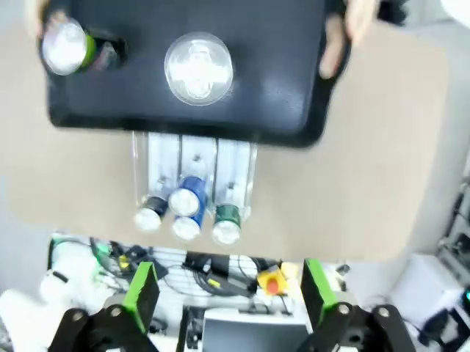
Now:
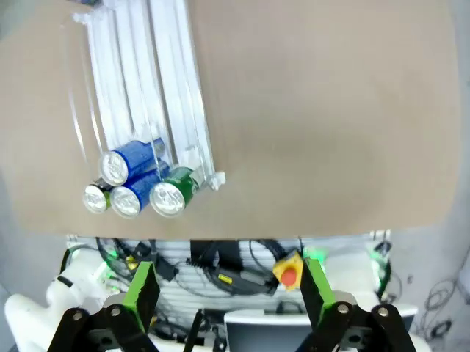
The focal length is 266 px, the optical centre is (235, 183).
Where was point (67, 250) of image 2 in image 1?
[52, 241]
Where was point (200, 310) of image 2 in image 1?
[186, 307]
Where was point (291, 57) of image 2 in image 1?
[325, 132]
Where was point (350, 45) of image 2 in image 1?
[367, 132]
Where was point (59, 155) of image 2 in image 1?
[84, 159]
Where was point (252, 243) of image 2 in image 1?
[242, 256]
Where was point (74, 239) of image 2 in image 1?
[61, 232]
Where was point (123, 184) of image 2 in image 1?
[191, 216]
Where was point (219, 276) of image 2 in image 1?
[209, 280]
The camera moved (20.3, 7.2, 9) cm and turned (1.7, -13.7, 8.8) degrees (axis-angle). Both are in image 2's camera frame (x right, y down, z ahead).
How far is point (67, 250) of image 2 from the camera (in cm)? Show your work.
Match in image 1: (52, 241)
Lens distortion: too large to triangulate
Depth ≈ 83.8 cm
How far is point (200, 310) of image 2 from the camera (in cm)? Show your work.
Match in image 1: (186, 307)
Lens distortion: too large to triangulate
Depth ≈ 72.8 cm
